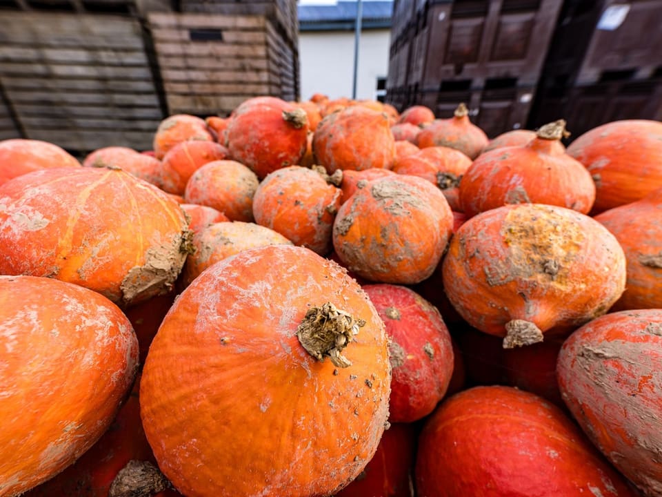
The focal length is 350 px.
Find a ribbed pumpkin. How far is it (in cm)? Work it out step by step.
Pixel: (532, 271)
Opposite edges: (444, 277), (625, 266)
Apparent size = sqrt((625 - 444)^2 + (277 - 266)^2) = 181 px
Physical size ≈ 16.2 cm
Depth = focal length * physical size / apparent size = 350 * 16.2 / 181 = 31.3 cm
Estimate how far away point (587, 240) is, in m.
0.310
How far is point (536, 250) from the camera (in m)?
0.311
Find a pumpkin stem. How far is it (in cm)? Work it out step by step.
Pixel: (328, 333)
Opposite edges: (303, 318), (347, 344)
Apparent size = sqrt((347 - 303)^2 + (344 - 318)^2) = 51 px
Physical size ≈ 3.4 cm
Depth = focal length * physical size / apparent size = 350 * 3.4 / 51 = 23.3 cm
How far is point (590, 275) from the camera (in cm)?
30.4
